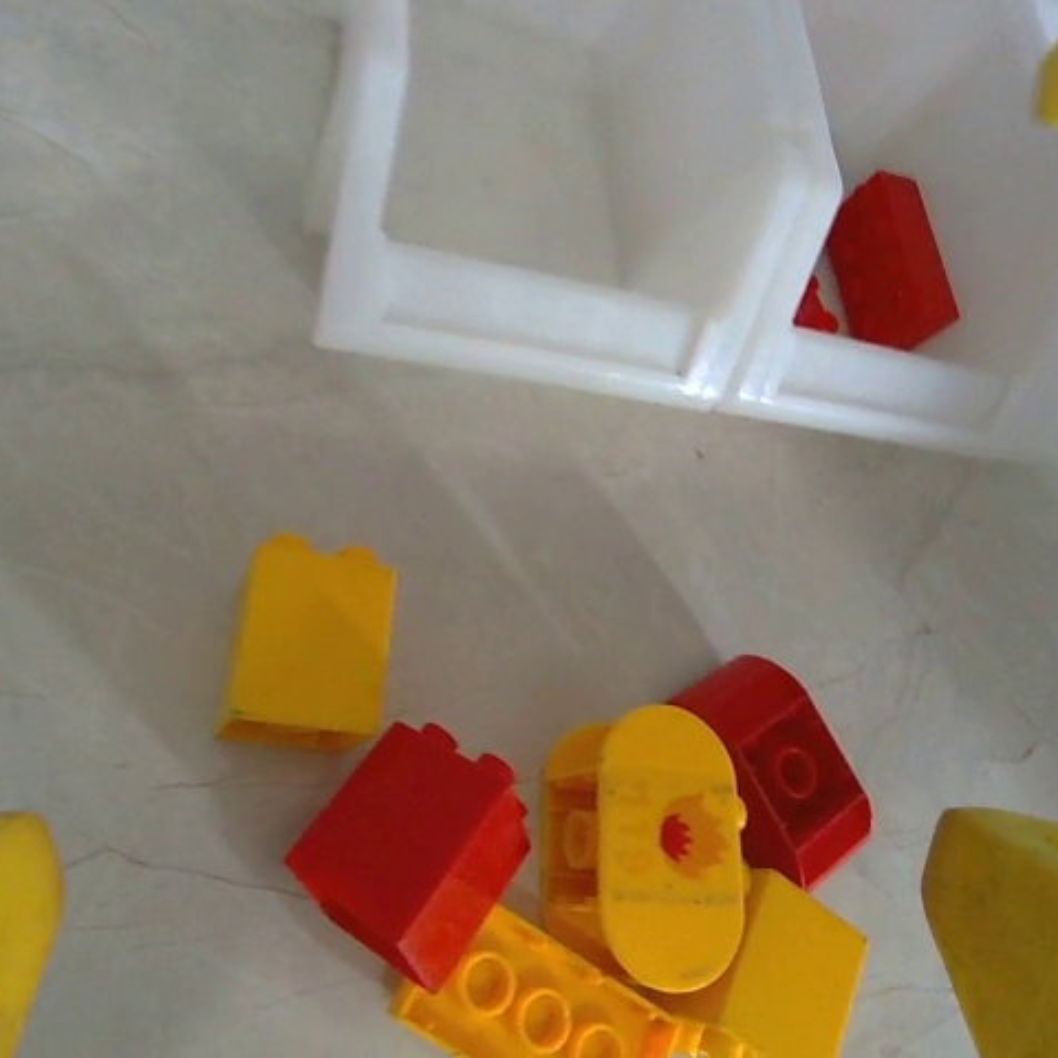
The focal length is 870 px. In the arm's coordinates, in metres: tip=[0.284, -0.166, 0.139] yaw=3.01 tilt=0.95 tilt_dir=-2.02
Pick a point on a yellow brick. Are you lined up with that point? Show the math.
Yellow brick: pixel (309, 640)
Where the gripper would land if it went straight down: (301, 890)
Offset right in the picture ≈ -0.003 m
Offset up in the picture ≈ 0.049 m
Picture right, in the arm's axes = (cos(yaw), sin(yaw)) = (cos(3.01), sin(3.01)) = (-0.991, 0.131)
Picture up, in the arm's axes = (-sin(yaw), cos(yaw)) = (-0.131, -0.991)
Move = offset right × picture right + offset up × picture up = -0.003 × (-0.991, 0.131) + 0.049 × (-0.131, -0.991) = (-0.003, -0.049) m
New position = tip + move = (0.284, -0.166) + (-0.003, -0.049) = (0.281, -0.215) m
Distance to move = √((-0.003)² + (-0.049)²) = 0.049 m
Lined up (within 0.02 m)? 0.049 ≥ 0.02, so no
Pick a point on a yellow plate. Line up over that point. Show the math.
Yellow plate: pixel (541, 1015)
Where the gripper would land if it went straight down: (301, 890)
Offset right in the picture ≈ 0.061 m
Offset up in the picture ≈ -0.025 m
Picture right, in the arm's axes = (cos(yaw), sin(yaw)) = (cos(3.01), sin(3.01)) = (-0.991, 0.131)
Picture up, in the arm's axes = (-sin(yaw), cos(yaw)) = (-0.131, -0.991)
Move = offset right × picture right + offset up × picture up = 0.061 × (-0.991, 0.131) + (-0.025) × (-0.131, -0.991) = (-0.057, 0.033) m
New position = tip + move = (0.284, -0.166) + (-0.057, 0.033) = (0.227, -0.133) m
Distance to move = √((-0.057)² + 0.033²) = 0.066 m
Lined up before the move (within 0.02 m)? 0.066 ≥ 0.02, so no
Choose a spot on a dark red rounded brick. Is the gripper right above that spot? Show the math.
Dark red rounded brick: pixel (783, 761)
Where the gripper would land if it went straight down: (301, 890)
Offset right in the picture ≈ 0.129 m
Offset up in the picture ≈ 0.033 m
Picture right, in the arm's axes = (cos(yaw), sin(yaw)) = (cos(3.01), sin(3.01)) = (-0.991, 0.131)
Picture up, in the arm's axes = (-sin(yaw), cos(yaw)) = (-0.131, -0.991)
Move = offset right × picture right + offset up × picture up = 0.129 × (-0.991, 0.131) + 0.033 × (-0.131, -0.991) = (-0.132, -0.016) m
New position = tip + move = (0.284, -0.166) + (-0.132, -0.016) = (0.152, -0.182) m
Distance to move = √((-0.132)² + (-0.016)²) = 0.133 m
Lined up (within 0.02 m)? 0.133 ≥ 0.02, so no
